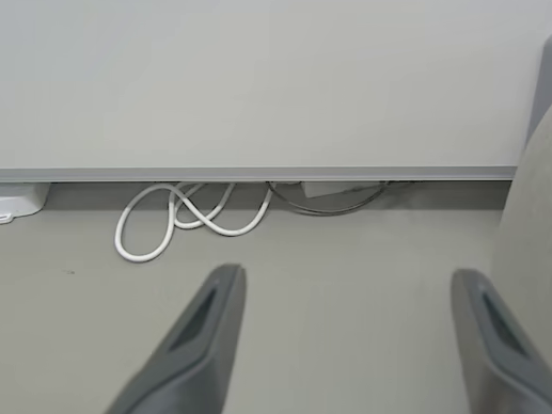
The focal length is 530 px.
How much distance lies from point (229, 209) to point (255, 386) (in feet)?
0.955

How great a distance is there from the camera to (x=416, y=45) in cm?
53.8

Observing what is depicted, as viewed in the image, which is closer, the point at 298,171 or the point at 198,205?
the point at 298,171

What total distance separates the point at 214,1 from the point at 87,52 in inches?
6.23

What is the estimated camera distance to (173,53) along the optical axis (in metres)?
0.594

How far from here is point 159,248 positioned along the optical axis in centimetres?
68.1

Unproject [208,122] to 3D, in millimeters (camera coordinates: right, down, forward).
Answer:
(-77, -97, 636)

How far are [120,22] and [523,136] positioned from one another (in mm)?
454

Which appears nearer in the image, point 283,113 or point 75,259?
point 283,113

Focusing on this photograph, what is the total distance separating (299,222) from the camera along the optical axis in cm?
69.0

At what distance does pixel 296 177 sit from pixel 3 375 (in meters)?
0.380

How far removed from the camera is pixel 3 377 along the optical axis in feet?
1.802

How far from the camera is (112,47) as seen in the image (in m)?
0.603

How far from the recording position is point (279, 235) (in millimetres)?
676

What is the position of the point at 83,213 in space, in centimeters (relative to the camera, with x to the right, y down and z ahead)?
(-26.3, 1.2, 76.5)

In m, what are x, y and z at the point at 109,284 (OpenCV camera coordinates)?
(-0.195, 0.092, 0.640)

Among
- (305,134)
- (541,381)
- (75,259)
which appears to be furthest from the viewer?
(75,259)

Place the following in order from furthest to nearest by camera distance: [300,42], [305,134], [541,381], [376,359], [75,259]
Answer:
[75,259], [305,134], [300,42], [376,359], [541,381]

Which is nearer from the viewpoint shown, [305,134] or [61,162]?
[305,134]

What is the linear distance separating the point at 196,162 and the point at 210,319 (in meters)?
0.595

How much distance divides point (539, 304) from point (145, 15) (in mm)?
493

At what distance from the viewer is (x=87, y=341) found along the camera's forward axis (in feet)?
1.876

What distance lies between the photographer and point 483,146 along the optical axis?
591 mm
